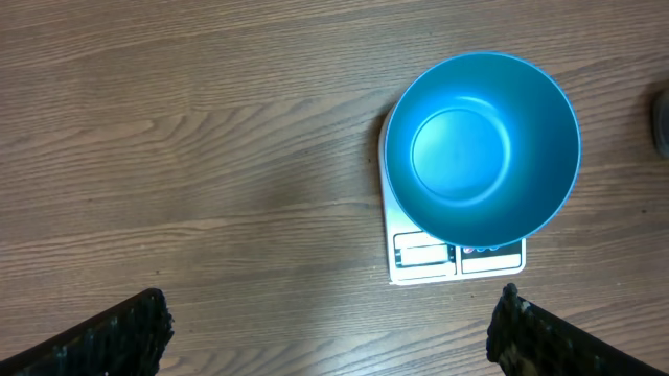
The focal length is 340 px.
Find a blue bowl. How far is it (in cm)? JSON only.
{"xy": [484, 136], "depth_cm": 35.6}
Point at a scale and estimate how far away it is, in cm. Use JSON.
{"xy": [425, 261], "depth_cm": 38.0}
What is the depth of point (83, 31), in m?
0.39
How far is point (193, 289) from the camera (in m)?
0.40
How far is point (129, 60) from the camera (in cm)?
38.7
